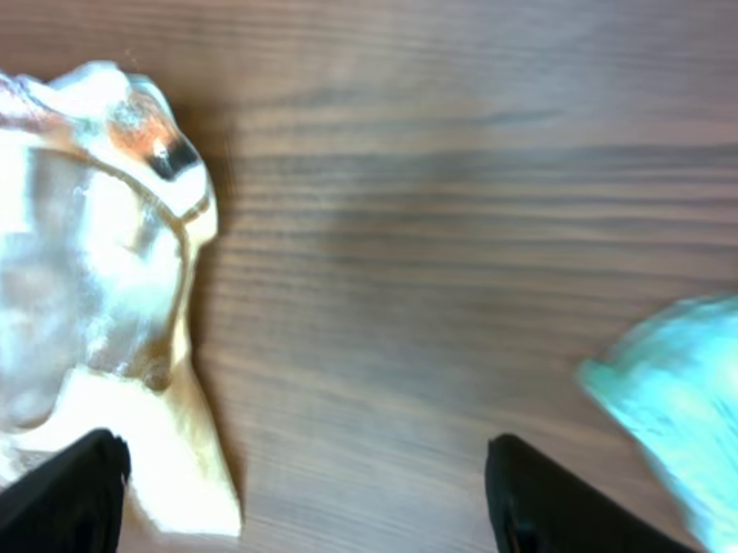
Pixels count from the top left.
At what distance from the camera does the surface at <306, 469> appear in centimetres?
~23.6 cm
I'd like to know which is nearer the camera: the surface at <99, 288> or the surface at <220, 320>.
The surface at <99, 288>
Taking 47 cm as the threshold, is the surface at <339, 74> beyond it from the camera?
Nope
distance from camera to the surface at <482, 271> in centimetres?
~20.1 cm
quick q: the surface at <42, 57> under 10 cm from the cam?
Nope
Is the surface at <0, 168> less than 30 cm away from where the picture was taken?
Yep
